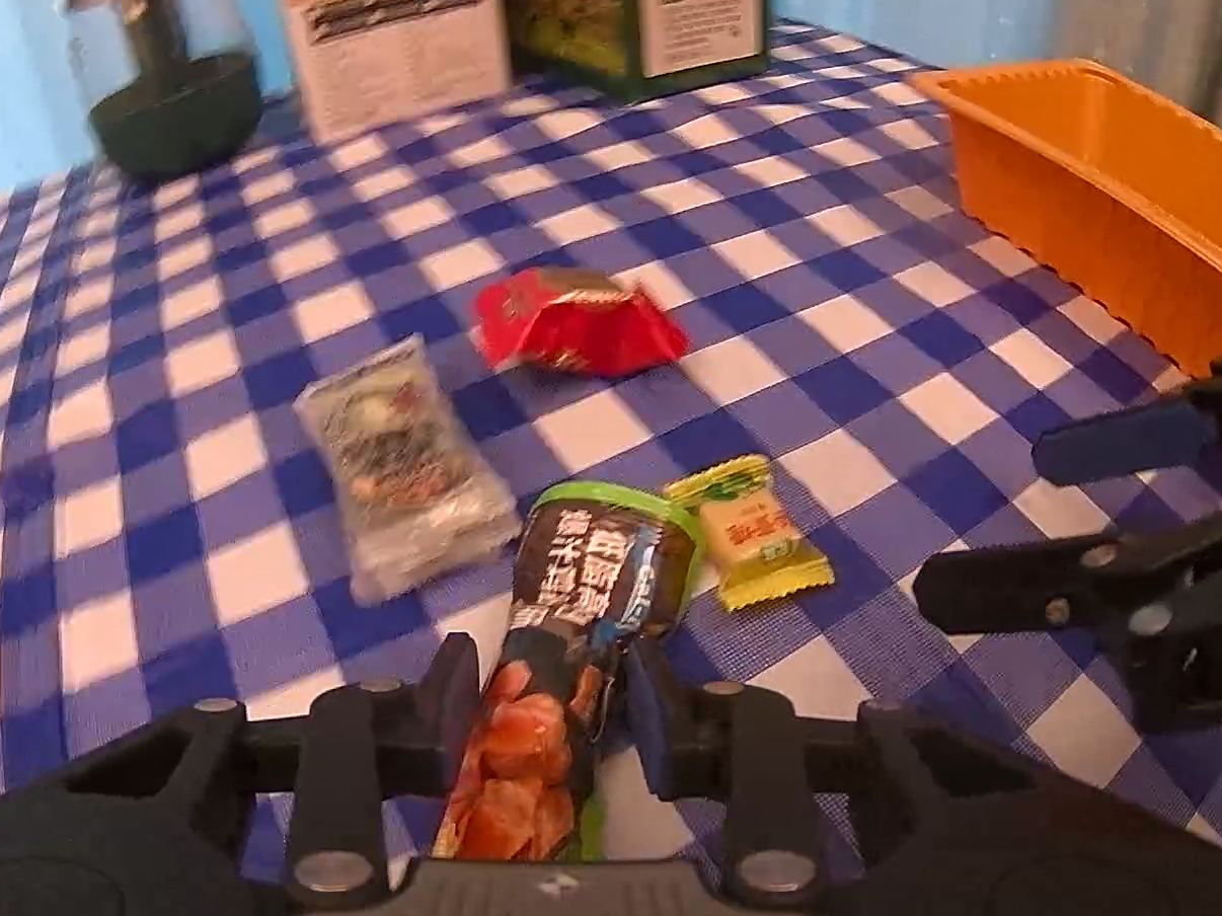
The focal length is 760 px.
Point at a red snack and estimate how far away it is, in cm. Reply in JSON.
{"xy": [578, 321], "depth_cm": 23.7}
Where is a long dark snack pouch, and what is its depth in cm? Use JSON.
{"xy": [606, 558], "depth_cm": 16.6}
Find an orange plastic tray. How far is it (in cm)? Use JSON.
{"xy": [1119, 188], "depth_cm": 21.7}
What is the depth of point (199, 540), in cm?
21.7
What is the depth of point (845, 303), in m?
0.274
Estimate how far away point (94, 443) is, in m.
0.250
